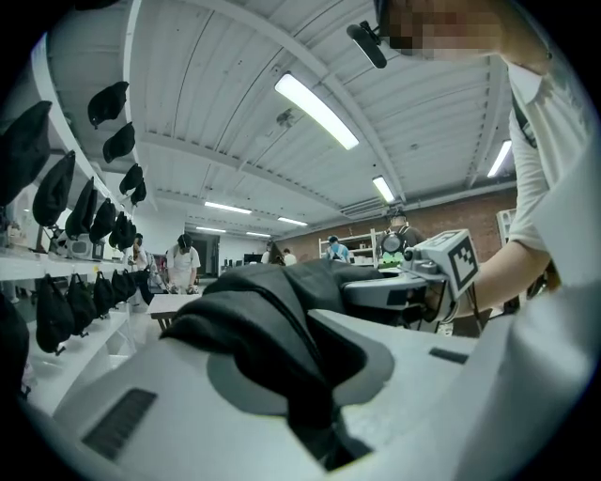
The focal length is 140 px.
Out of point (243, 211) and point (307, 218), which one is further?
point (307, 218)

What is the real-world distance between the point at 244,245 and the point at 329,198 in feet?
10.98

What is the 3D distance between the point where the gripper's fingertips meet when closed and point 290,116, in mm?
1673

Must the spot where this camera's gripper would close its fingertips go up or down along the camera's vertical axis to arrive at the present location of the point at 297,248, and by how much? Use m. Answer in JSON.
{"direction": "down", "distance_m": 0.247}

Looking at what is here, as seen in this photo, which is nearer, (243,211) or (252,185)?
(252,185)

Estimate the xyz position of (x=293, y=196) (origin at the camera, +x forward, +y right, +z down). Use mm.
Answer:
(3618, -172, -1141)

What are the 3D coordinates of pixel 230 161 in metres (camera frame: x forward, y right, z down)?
(2.088, -1.183, -1.350)

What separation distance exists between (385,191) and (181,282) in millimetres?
3957

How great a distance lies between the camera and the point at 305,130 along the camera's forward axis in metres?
1.70

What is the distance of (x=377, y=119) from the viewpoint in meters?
1.42

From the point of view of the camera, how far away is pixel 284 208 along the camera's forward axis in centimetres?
432.0

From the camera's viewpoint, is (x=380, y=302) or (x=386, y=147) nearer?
(x=380, y=302)

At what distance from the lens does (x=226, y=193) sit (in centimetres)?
322.9

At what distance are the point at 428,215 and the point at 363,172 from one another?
2491mm

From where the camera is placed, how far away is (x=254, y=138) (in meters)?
1.79

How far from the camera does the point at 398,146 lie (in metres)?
1.83

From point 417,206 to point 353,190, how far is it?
195.2cm

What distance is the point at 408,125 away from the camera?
1398 mm

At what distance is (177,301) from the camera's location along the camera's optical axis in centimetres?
112.7

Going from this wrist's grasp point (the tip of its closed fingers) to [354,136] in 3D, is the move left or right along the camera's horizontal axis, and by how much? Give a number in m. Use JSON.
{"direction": "right", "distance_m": 0.643}

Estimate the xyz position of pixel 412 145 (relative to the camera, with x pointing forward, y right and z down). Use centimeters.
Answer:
(174.6, 190.7, -161.2)

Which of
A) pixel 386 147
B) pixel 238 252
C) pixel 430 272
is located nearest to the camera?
pixel 430 272

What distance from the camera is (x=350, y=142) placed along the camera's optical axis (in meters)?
1.50

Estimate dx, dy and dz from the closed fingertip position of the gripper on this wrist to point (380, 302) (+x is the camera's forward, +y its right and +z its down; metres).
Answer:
(0.035, 0.087, 0.019)

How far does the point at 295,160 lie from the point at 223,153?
126.2 cm

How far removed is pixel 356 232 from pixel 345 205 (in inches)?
37.35

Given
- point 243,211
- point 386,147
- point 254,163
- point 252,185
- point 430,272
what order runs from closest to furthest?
1. point 430,272
2. point 386,147
3. point 254,163
4. point 252,185
5. point 243,211
